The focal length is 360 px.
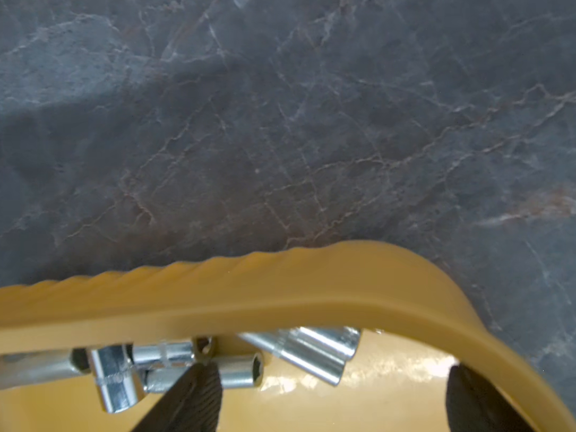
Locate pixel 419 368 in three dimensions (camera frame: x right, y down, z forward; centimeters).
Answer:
(5.0, 5.3, 13.4)

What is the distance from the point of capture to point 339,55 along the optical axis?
4.58 inches

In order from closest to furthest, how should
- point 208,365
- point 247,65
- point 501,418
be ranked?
point 501,418, point 208,365, point 247,65

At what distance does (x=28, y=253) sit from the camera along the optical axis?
6.93 inches

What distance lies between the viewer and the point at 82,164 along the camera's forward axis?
156 mm

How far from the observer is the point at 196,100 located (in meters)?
0.135

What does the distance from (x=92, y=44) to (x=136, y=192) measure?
0.055 meters

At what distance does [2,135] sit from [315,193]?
135 millimetres

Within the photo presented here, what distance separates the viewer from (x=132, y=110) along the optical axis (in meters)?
0.144

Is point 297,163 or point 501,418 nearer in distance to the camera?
point 501,418

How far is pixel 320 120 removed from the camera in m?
0.124

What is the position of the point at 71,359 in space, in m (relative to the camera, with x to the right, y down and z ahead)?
(-0.084, 0.052, 0.159)

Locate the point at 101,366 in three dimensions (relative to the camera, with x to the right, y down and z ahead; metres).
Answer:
(-0.068, 0.052, 0.150)

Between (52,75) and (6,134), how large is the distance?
34mm

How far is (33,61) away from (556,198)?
0.201 metres

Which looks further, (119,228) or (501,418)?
(119,228)

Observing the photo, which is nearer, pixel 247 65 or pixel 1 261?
pixel 247 65

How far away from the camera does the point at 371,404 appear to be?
0.144m

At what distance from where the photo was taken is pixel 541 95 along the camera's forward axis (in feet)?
0.334

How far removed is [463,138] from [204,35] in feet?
0.321

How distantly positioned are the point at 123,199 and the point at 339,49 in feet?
0.339

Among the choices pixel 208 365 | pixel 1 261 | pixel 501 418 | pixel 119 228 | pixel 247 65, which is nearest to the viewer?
pixel 501 418

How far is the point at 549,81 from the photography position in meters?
0.100
